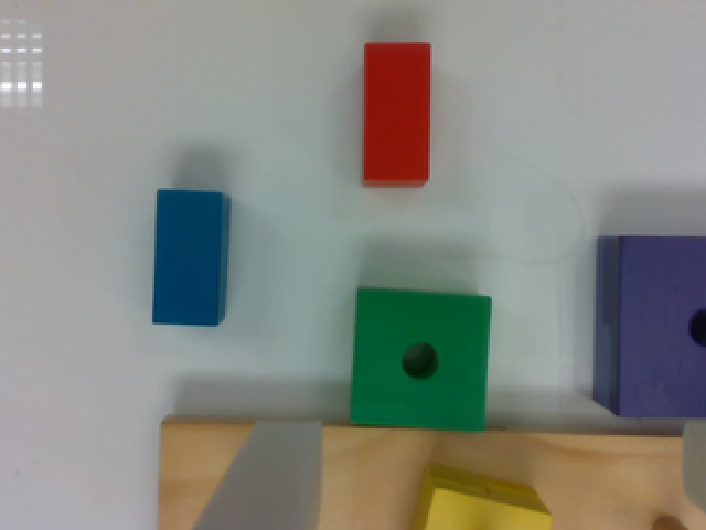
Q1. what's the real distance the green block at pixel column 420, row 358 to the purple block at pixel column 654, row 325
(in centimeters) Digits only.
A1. 10.0

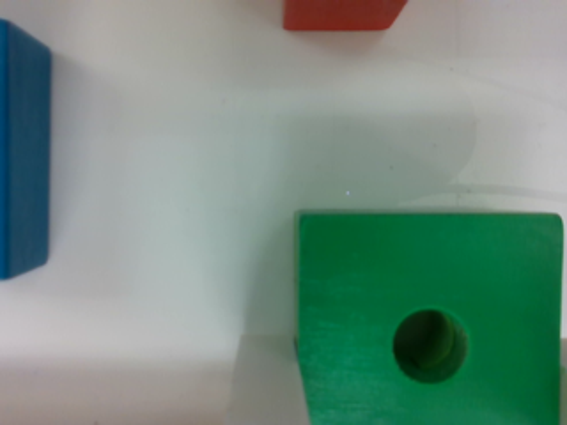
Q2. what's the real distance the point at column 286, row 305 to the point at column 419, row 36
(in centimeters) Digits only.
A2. 8.2

